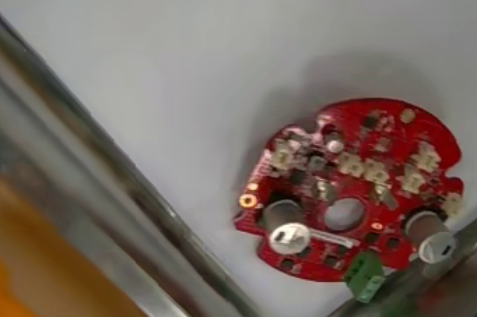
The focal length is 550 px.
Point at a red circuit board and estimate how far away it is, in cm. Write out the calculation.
Pixel: (393, 161)
Endpoints: (241, 210), (447, 170)
Size in pixels = √((447 - 241)² + (210 - 170)²) = 210 px
Actual size ≈ 8.5 cm
Distance = focal length × actual size / size in pixels = 550 × 8.5 / 210 = 22.3 cm
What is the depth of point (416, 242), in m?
0.23
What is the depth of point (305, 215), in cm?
22.3
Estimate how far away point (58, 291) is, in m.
0.22
